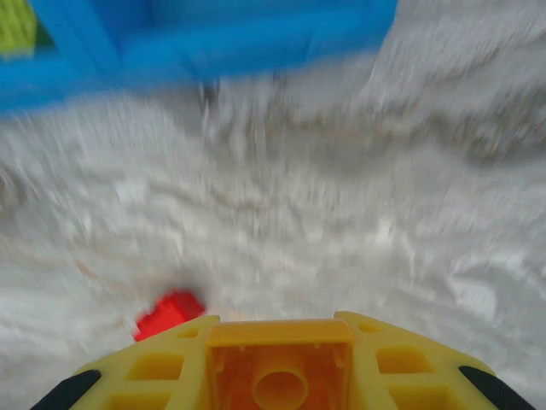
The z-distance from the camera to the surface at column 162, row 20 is 23 centimeters.
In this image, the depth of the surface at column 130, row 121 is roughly 23 centimeters.
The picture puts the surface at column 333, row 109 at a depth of 22 centimeters.
